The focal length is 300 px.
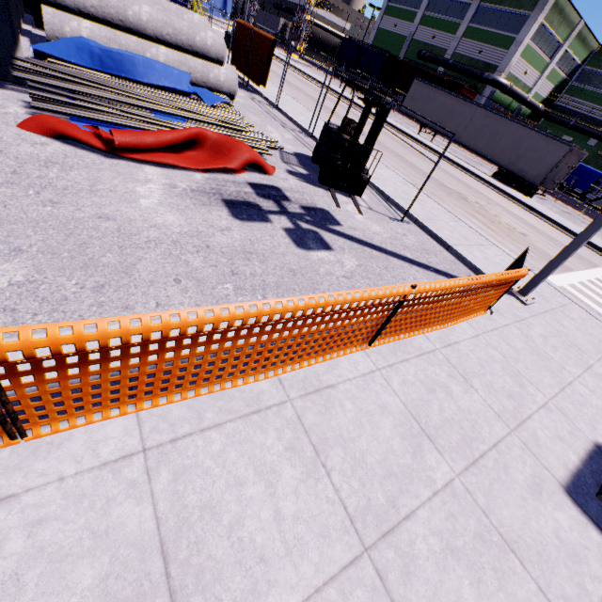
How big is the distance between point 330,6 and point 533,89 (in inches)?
1915

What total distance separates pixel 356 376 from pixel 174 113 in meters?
7.67

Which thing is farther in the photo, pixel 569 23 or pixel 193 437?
pixel 569 23

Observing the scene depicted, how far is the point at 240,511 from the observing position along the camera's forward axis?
6.91 feet

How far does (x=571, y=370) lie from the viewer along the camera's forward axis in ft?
17.0

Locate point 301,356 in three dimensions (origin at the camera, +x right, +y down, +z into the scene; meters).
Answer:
(0.01, 0.61, 3.33)

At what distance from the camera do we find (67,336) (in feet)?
5.11

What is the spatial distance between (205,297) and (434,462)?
9.95 ft

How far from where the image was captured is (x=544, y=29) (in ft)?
110

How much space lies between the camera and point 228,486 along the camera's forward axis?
219 cm

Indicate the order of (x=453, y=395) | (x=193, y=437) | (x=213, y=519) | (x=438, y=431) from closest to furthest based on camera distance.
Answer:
(x=213, y=519), (x=193, y=437), (x=438, y=431), (x=453, y=395)

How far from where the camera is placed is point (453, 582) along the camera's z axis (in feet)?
7.34

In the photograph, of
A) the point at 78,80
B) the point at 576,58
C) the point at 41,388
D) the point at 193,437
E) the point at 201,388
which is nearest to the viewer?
the point at 41,388

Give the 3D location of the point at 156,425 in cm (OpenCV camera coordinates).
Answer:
(-111, 96, 232)

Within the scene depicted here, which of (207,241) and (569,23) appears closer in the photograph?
(207,241)

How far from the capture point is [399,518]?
2.43 metres

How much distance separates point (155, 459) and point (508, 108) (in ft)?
177

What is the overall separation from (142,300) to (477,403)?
13.7 ft

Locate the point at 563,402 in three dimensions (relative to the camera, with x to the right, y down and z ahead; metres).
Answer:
(3.85, 1.48, 4.41)

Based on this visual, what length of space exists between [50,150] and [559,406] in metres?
8.68

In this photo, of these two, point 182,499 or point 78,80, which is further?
point 78,80

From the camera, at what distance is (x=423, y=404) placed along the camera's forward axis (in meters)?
3.42

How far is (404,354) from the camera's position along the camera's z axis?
3963 mm
